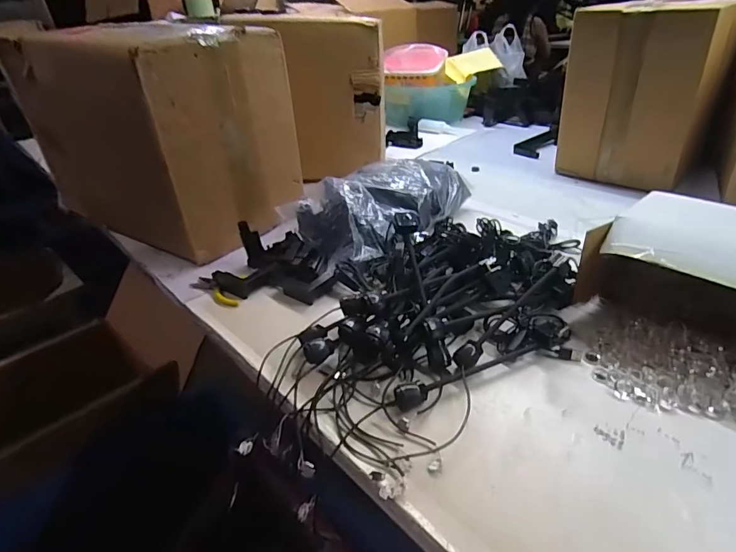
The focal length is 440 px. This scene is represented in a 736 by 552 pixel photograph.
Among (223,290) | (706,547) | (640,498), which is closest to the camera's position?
(706,547)

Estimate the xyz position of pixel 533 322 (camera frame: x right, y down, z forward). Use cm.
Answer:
(21.5, 6.0, 54.8)

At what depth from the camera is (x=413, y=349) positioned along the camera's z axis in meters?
0.533

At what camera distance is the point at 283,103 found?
845 millimetres

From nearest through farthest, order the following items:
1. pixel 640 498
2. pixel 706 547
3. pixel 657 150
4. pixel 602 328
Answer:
pixel 706 547 < pixel 640 498 < pixel 602 328 < pixel 657 150

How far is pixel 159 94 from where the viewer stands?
66.8cm

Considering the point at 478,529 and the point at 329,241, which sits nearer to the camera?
the point at 478,529

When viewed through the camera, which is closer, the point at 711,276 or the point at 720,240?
the point at 711,276

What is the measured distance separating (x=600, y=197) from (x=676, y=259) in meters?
0.381

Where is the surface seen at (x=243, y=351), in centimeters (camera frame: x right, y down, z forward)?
(-16.1, 9.9, 59.6)

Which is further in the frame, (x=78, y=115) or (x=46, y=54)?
(x=78, y=115)

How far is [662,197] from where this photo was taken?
1.942ft

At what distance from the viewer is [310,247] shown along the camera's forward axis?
776 millimetres

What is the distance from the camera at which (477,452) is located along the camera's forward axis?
42.1cm

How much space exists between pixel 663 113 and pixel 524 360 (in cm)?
63.6

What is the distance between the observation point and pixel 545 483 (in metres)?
0.384

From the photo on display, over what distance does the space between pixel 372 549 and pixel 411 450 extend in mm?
318

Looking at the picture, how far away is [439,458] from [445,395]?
3.29 inches

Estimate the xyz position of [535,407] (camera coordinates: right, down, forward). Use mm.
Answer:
(183, 143, 459)

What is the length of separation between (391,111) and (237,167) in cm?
85.5

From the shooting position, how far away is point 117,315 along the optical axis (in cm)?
118.2

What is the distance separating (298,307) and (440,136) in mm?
937

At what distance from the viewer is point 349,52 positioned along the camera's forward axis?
37.89 inches
